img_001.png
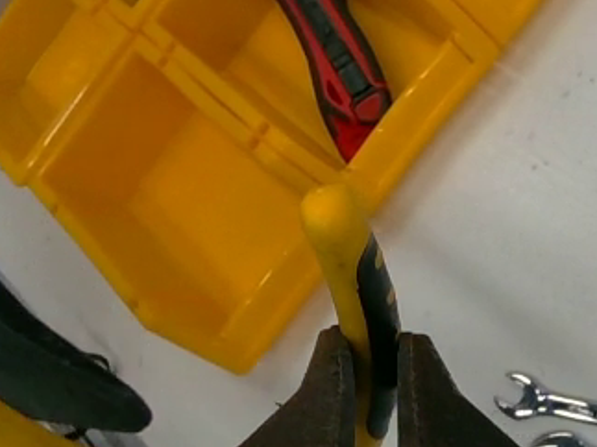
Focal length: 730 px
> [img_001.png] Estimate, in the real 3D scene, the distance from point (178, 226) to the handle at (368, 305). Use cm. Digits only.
38.3
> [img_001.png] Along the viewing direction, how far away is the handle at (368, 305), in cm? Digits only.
13.0
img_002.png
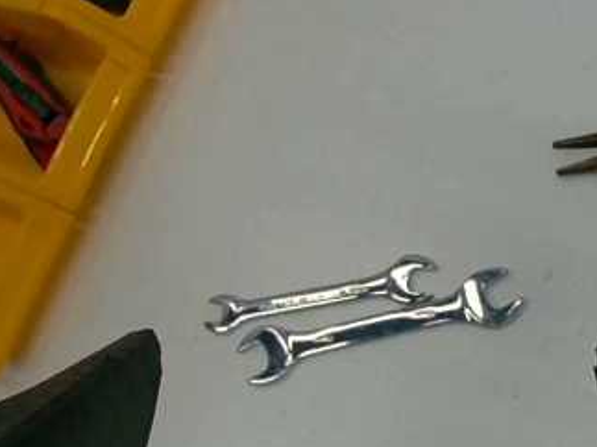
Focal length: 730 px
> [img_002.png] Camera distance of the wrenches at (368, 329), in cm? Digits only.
41.9
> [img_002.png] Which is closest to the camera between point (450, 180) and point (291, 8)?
point (450, 180)
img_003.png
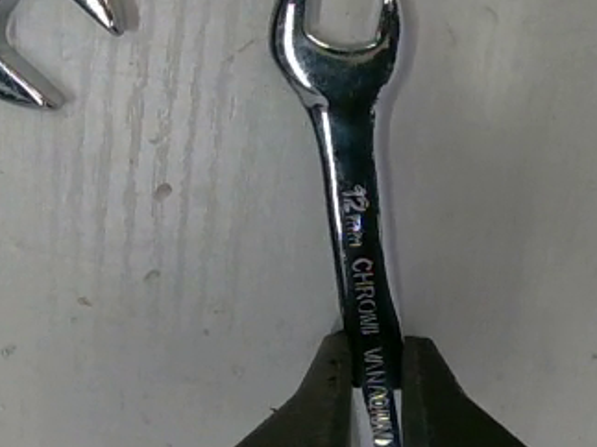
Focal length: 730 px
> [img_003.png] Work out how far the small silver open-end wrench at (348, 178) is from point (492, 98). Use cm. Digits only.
3.0
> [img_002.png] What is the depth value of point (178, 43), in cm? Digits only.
55.0
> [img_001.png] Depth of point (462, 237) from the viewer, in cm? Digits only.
40.8
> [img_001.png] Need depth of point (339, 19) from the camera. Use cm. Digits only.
41.3
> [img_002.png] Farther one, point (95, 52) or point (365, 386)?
point (95, 52)
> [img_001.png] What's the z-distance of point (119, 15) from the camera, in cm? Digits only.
45.1
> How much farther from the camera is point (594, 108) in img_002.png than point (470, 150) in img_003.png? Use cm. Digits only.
27.1
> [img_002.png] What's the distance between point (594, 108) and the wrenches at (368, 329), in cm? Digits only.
18.3
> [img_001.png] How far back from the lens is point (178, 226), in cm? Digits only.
50.2
